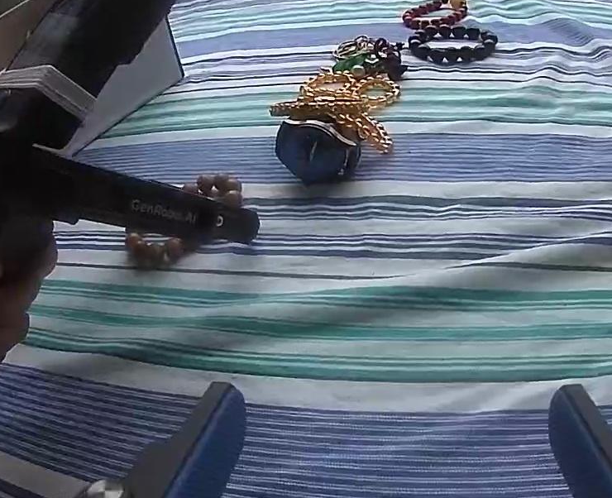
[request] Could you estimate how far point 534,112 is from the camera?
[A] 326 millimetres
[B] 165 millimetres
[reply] A
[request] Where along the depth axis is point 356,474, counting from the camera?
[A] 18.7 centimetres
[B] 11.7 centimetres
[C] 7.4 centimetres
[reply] A
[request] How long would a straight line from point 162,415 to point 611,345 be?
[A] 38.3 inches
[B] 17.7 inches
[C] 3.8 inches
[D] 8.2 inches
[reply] D
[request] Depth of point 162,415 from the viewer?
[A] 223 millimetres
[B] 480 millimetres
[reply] A
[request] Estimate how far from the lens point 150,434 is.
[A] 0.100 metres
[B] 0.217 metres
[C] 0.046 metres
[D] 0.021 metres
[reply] B
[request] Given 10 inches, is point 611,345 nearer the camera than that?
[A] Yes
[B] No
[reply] A
